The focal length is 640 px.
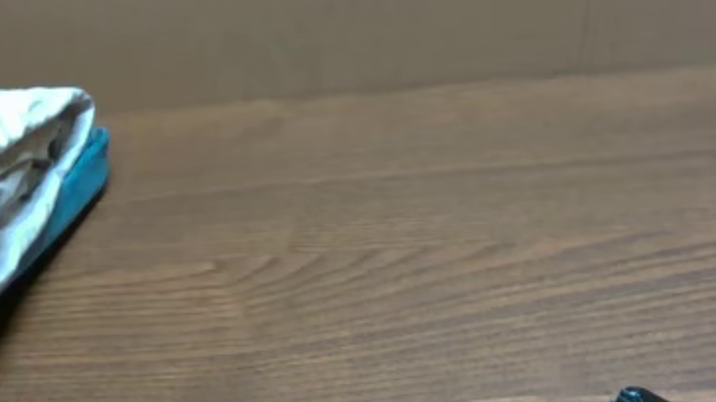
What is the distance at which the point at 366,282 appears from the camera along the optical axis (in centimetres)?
38.1

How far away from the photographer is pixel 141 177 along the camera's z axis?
0.503 metres

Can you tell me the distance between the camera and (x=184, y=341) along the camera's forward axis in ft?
1.133

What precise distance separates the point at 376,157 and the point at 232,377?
0.774 ft

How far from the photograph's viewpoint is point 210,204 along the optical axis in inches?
18.18

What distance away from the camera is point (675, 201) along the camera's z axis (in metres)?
0.434

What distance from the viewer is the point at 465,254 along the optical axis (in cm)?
39.9

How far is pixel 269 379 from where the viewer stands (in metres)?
0.321

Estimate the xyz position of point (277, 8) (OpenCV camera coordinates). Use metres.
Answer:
(-0.073, -0.173, 0.570)

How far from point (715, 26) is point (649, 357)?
404 millimetres

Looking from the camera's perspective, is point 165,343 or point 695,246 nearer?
point 165,343

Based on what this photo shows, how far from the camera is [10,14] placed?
55.9cm

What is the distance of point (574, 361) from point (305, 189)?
0.739ft

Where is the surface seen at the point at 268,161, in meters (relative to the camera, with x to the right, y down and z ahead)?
(-0.073, -0.032, 0.513)

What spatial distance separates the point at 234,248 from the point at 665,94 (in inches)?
15.60

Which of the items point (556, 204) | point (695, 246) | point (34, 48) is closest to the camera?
point (695, 246)

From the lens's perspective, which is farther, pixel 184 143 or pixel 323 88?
pixel 323 88

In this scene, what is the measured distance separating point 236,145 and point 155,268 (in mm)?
167

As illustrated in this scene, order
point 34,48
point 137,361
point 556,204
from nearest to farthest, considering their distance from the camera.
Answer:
point 137,361 → point 556,204 → point 34,48

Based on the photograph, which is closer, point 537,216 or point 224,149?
point 537,216

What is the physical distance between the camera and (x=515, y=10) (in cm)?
58.3

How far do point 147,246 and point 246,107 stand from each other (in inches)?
8.82

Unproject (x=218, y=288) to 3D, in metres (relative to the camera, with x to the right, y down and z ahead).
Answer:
(-0.084, 0.052, 0.382)
